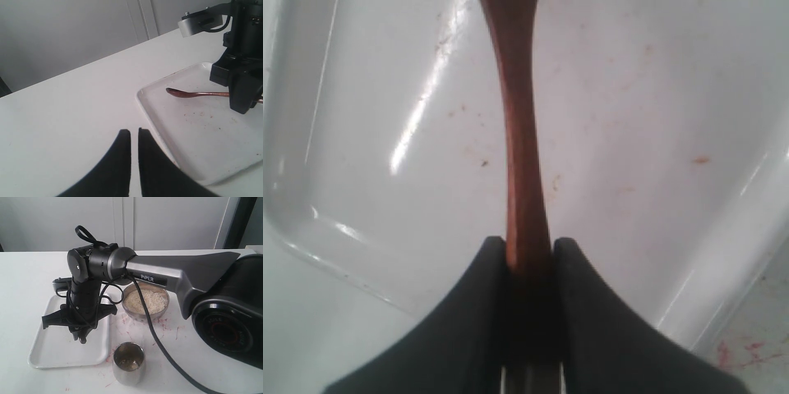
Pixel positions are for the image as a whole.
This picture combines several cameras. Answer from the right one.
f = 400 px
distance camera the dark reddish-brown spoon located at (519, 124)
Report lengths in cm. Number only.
10.3
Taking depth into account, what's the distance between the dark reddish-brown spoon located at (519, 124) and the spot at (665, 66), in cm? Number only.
7.0
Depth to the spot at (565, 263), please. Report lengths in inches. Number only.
3.9
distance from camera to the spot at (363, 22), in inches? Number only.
6.6
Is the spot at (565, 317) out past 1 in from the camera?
Yep.
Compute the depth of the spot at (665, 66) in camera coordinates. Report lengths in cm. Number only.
14.4
